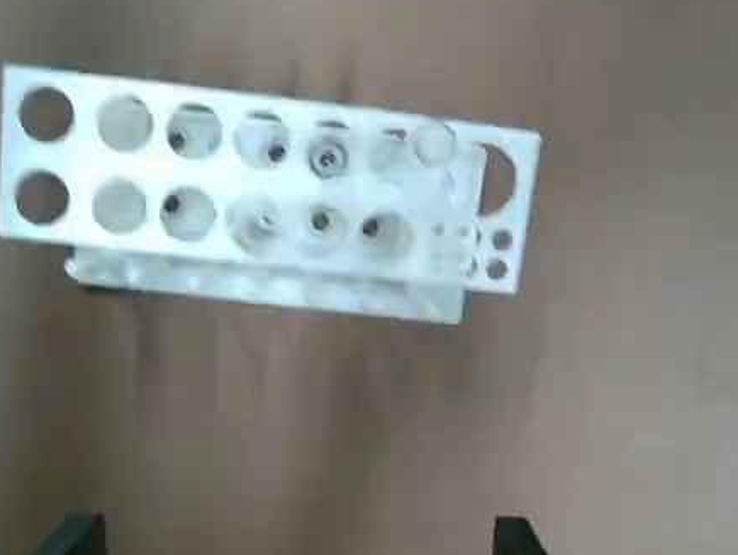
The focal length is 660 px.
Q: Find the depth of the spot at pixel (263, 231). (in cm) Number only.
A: 27.9
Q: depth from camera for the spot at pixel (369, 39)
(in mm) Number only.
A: 364
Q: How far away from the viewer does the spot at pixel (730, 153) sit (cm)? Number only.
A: 38.7
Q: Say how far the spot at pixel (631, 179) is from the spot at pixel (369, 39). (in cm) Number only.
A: 16.8
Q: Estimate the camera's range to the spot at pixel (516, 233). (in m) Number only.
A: 0.286
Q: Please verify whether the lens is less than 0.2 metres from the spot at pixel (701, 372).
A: no
